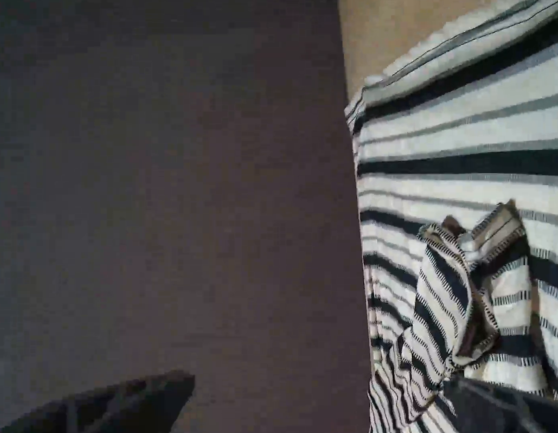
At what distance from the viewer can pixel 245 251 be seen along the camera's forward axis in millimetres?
881

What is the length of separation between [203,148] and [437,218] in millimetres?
659

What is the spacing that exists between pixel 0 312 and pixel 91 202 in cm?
37.1

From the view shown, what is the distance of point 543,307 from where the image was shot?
18.1 centimetres

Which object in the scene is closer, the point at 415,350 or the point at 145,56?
the point at 415,350

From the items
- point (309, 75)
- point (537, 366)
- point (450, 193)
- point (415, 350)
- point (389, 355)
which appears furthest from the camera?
point (309, 75)

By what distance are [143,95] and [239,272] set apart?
0.434 m

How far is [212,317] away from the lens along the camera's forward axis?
2.919 ft

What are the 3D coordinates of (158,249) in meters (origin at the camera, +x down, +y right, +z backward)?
(0.071, -0.271, -0.883)

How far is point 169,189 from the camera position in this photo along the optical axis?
87.6 centimetres

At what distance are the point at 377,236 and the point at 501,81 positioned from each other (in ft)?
0.860

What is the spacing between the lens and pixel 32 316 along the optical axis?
0.899 metres

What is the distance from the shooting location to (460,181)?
25.7 centimetres

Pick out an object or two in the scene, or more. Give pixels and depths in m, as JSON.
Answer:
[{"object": "cuffs", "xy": [472, 285], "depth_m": 0.228}]

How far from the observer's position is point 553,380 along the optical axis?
170mm

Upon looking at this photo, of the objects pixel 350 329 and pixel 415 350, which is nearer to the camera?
pixel 415 350

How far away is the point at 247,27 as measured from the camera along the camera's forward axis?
2.801 feet

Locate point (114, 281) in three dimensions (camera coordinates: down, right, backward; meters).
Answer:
(0.142, -0.379, -0.889)
